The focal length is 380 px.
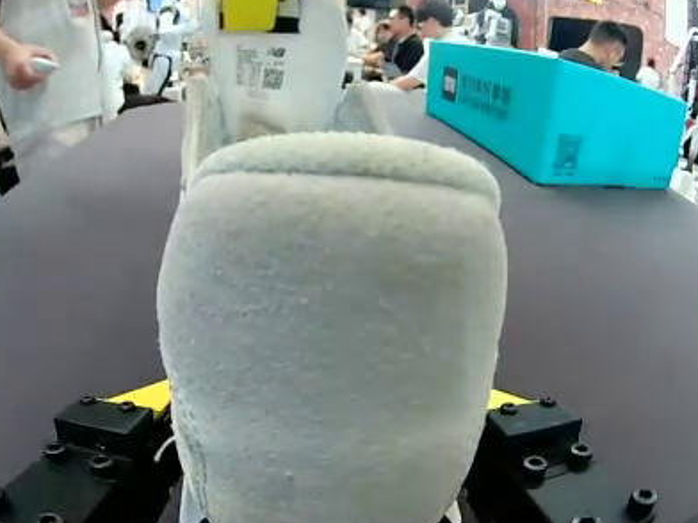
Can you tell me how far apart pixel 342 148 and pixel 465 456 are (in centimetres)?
6.4

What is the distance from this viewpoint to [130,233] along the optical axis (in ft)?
0.834

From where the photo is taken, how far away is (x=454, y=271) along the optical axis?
6.0cm

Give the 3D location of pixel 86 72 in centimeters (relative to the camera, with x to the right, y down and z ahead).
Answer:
(-66.6, -48.3, 69.4)

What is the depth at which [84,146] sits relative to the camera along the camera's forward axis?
0.472 m

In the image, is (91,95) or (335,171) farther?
(91,95)

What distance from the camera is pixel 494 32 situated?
3.751 metres

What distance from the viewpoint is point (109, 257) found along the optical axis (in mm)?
227

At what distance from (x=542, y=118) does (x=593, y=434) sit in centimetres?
32.6

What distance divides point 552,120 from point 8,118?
3.412 ft

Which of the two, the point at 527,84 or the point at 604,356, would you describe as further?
the point at 527,84

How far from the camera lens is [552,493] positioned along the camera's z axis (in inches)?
2.21

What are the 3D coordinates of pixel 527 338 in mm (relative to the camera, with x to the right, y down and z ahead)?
(97, 42, 183)

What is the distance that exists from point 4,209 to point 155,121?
36.6 centimetres

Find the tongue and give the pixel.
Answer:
(264, 64)

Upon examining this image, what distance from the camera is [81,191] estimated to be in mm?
324

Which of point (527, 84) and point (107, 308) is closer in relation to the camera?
point (107, 308)

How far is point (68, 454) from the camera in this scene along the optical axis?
5.9 cm
